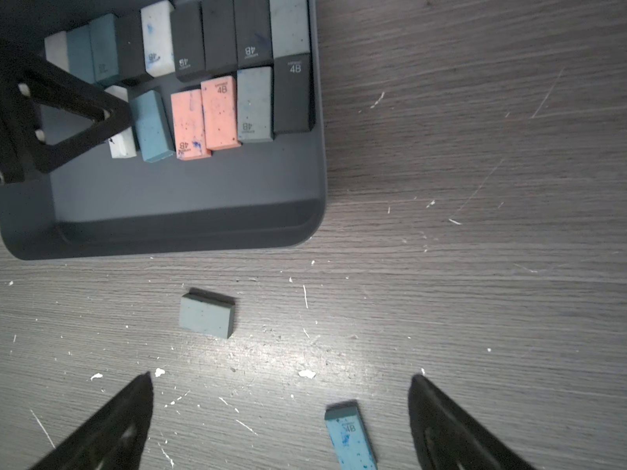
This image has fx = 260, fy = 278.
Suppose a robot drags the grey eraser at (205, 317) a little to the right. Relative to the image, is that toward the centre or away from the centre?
toward the centre
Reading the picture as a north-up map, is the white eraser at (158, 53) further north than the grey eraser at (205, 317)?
yes
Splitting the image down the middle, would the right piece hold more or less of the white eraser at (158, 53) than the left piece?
less
